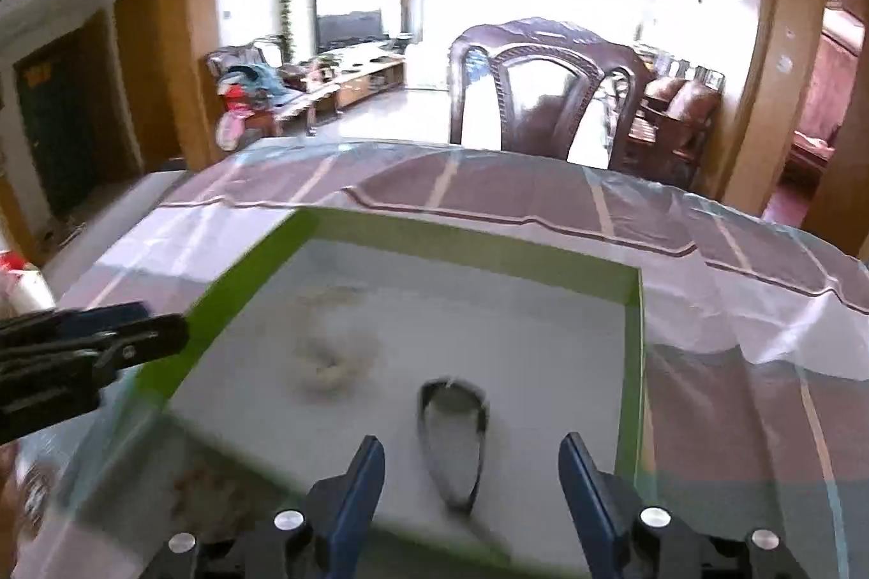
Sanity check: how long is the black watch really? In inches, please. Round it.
3
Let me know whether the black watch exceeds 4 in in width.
No.
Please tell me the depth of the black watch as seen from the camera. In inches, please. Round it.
9
